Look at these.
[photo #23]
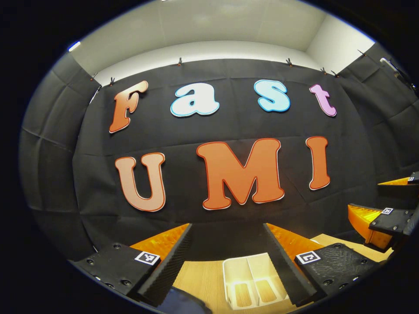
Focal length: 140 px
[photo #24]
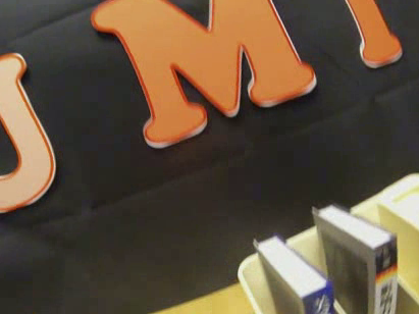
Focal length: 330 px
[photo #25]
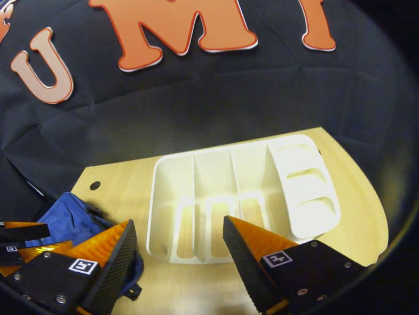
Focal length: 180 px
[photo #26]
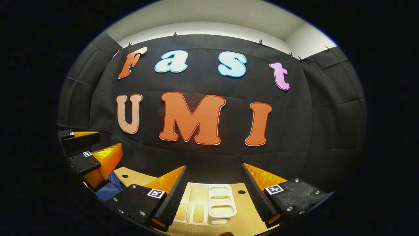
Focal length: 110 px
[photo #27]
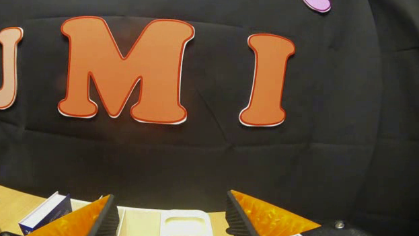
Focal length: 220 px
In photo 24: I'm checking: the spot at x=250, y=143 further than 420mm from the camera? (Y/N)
Y
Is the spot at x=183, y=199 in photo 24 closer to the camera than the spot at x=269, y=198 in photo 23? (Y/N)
N
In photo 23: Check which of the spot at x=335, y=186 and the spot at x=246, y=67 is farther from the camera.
the spot at x=246, y=67
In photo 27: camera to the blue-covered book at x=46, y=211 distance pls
272mm
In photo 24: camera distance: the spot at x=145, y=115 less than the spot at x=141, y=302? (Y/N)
Y
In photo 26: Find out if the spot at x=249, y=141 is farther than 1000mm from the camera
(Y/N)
N
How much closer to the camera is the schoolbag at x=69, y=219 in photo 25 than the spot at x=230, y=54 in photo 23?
210mm
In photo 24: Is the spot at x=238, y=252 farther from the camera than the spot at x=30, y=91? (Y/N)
Y
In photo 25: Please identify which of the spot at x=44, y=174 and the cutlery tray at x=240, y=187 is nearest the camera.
the cutlery tray at x=240, y=187
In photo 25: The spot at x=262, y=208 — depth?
432mm
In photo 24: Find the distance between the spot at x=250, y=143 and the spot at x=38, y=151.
410mm
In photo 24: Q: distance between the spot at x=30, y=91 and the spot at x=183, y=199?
383mm
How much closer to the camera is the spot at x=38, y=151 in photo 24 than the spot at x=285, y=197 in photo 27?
187mm
